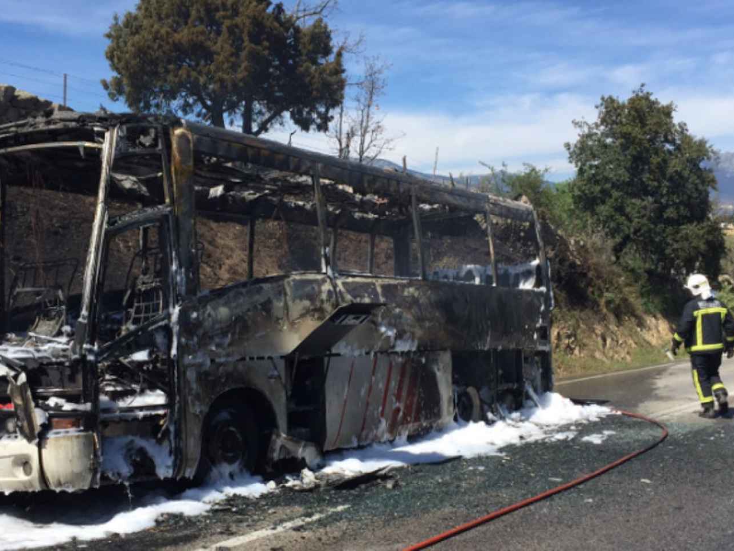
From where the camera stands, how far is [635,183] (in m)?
28.1

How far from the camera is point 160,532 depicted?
546cm

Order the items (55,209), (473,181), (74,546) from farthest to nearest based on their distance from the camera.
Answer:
(473,181)
(55,209)
(74,546)

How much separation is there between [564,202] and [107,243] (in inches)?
1013

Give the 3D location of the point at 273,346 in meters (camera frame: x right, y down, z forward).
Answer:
(-0.80, 0.61, 7.12)

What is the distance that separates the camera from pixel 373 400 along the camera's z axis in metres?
8.37

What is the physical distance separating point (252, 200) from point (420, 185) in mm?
2294

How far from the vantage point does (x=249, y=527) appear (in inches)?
221

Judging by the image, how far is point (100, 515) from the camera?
5.89m

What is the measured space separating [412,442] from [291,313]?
250 cm

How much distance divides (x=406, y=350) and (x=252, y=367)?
243 centimetres

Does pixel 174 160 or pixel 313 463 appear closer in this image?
pixel 174 160

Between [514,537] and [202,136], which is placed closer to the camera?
[514,537]

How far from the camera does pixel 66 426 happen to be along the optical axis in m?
5.45

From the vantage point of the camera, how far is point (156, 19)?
85.5 ft

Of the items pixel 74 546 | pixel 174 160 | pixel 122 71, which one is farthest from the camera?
pixel 122 71

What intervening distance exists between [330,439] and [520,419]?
154 inches

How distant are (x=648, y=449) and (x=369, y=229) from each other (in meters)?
3.73

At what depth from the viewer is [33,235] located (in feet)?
26.3

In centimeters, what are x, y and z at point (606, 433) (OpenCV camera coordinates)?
(275, 182, 978)

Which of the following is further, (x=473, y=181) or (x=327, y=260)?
(x=473, y=181)

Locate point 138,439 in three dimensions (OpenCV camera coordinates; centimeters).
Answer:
(-163, 117, 589)

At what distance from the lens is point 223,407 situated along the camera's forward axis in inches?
264
